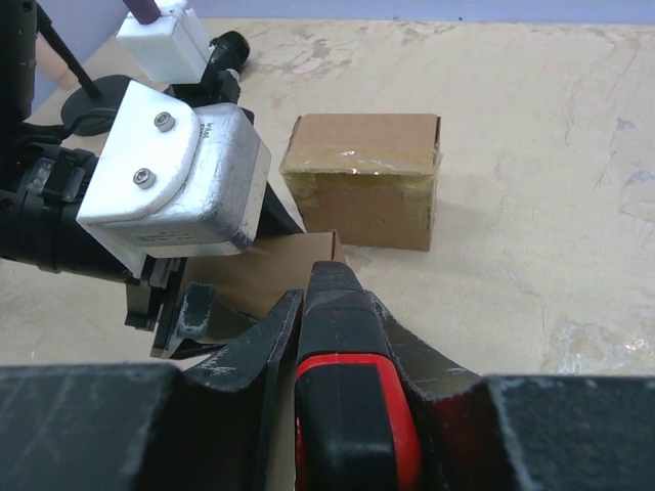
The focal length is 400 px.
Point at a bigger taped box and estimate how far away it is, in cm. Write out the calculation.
Location: (358, 171)
Endpoints: (280, 170), (435, 183)
Size in the image = sqrt((435 - 280)^2 + (183 - 170)^2) = 156 px
True size ≈ 11.1 cm
Distance from the camera = focal length * true size / size in the image = 400 * 11.1 / 156 = 28.5 cm
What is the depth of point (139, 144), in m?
0.12
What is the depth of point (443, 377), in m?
0.07
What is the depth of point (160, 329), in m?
0.20
